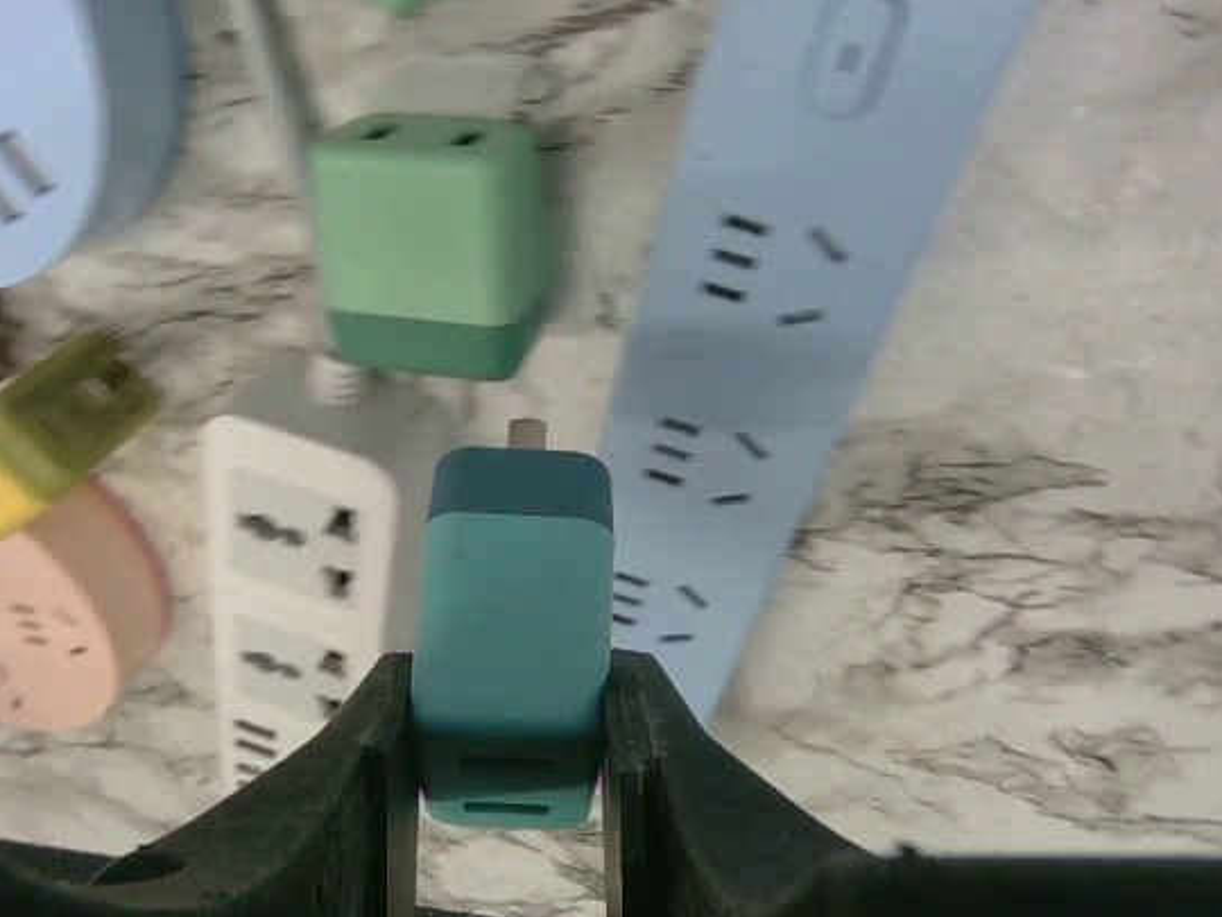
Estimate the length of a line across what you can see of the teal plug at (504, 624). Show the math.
True span ≈ 2.5 cm
Opposite edges: (419, 618), (609, 632)
Span in pixels = √((609 − 419)² + (632 − 618)²) = 191 px
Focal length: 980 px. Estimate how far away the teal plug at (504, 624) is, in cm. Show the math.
Distance = focal length × true span / span in pixels = 980 × 2.5 / 191 = 12.8 cm
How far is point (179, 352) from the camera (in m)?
0.249
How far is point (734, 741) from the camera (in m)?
0.286
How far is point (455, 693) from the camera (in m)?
0.125
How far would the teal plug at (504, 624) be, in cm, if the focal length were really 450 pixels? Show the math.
Distance = focal length × true span / span in pixels = 450 × 2.5 / 191 = 5.9 cm
